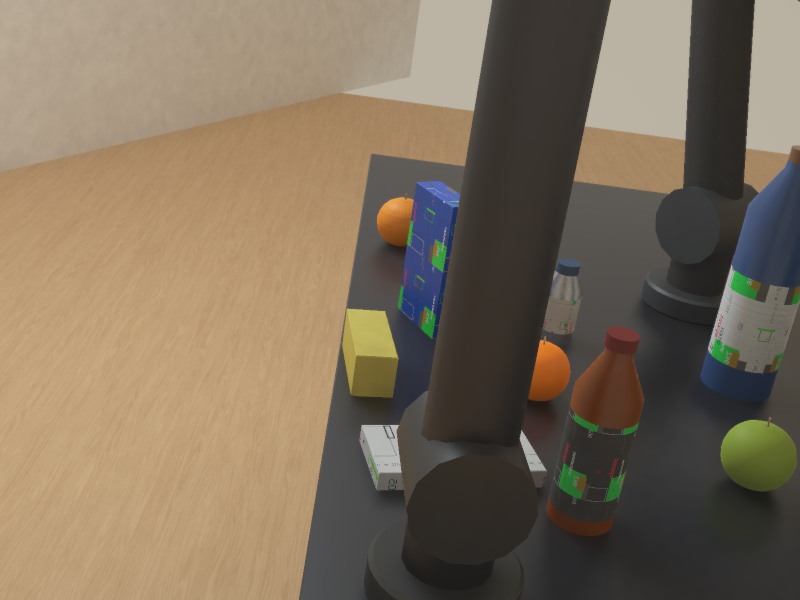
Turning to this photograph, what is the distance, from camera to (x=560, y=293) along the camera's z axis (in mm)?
1332

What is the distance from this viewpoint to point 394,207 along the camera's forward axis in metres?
1.582

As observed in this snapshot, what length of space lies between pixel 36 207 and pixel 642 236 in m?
2.342

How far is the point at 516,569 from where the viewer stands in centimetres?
85.4

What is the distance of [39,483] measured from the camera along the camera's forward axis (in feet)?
6.812

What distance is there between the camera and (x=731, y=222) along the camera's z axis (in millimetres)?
1434

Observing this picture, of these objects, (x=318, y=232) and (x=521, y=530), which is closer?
(x=521, y=530)

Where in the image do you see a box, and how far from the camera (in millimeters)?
[428,254], 1313 millimeters

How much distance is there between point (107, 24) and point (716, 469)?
3.470 metres

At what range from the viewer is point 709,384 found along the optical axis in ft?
4.265

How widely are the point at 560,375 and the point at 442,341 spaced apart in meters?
0.446

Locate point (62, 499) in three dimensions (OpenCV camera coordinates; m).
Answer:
(-0.666, 0.394, 2.039)

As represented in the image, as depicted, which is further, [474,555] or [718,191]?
[718,191]

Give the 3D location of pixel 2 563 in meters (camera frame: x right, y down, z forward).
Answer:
(-0.710, 0.471, 1.846)

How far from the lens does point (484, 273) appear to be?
715 mm

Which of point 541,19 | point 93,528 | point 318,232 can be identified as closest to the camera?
point 541,19

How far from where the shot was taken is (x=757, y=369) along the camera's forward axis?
49.71 inches

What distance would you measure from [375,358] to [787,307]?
501mm
